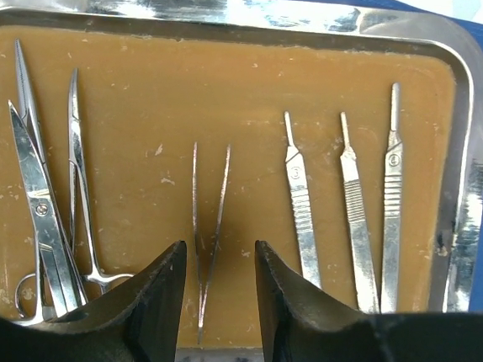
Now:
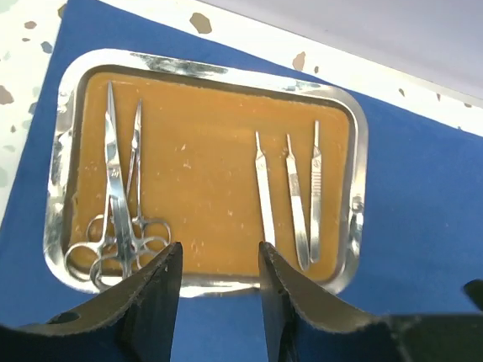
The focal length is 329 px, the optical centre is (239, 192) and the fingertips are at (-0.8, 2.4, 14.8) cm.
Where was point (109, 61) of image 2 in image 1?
[7, 2]
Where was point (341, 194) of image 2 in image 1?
[436, 210]
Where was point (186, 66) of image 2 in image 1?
[146, 0]
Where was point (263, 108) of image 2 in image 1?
[297, 67]
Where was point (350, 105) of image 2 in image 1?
[460, 49]
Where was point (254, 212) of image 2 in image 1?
[286, 249]
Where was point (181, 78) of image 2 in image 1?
[141, 25]
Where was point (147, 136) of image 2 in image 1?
[95, 135]
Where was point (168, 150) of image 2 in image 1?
[134, 156]
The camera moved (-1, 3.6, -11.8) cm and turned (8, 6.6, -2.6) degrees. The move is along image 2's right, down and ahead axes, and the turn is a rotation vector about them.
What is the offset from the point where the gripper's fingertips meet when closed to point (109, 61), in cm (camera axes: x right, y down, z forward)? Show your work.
Match in image 1: (7, 2)
Lens distortion: small
With the camera's turn undone = (7, 2) rotated by (-8, -6.6, 2.6) degrees = (-26, 34)
Disparity in x = -26 - 109 = -135 px
Pixels from centre = -26 - 239 = -265 px
Depth = (focal length × move right - pixels from centre × move ahead) / disparity = (329 × (-1) - (-265) × (-11.8)) / (-135) = (-329 - 3127) / (-135) = -3456 / (-135) = 25.6 cm
Right of the camera = (x - centre x) × depth / focal length = (109 - 239) × 25.6 / 329 = -10.1 cm
Down from the camera = (y - centre y) × depth / focal length = (61 - 192) × 25.6 / 329 = -10.2 cm
Offset = (right, down, depth) - fingertips = (-10.1, -10.2, 25.6) - (-0.8, 2.4, 14.8) = (-9.3, -12.6, 10.8) cm
Would the fingertips close on that exact spot? no
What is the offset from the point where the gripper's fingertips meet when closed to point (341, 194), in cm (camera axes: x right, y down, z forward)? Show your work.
Match in image 1: (436, 210)
Lens distortion: small
With the camera's turn undone = (436, 210) rotated by (-8, -6.6, 2.6) degrees = (389, 262)
Disparity in y = 262 - 194 = 68 px
Pixels from centre = 262 - 192 = 70 px
Depth = (focal length × move down - pixels from centre × move ahead) / disparity = (329 × 3.6 - 70 × (-11.8)) / 68 = (1184.4 - (-826)) / 68 = 2010.4 / 68 = 29.6 cm
Right of the camera = (x - centre x) × depth / focal length = (341 - 239) × 29.6 / 329 = 9.2 cm
Down from the camera = (y - centre y) × depth / focal length = (194 - 192) × 29.6 / 329 = 0.2 cm
Offset = (right, down, depth) - fingertips = (9.2, 0.2, 29.6) - (-0.8, 2.4, 14.8) = (10.0, -2.2, 14.8) cm
Would the fingertips close on that exact spot? no
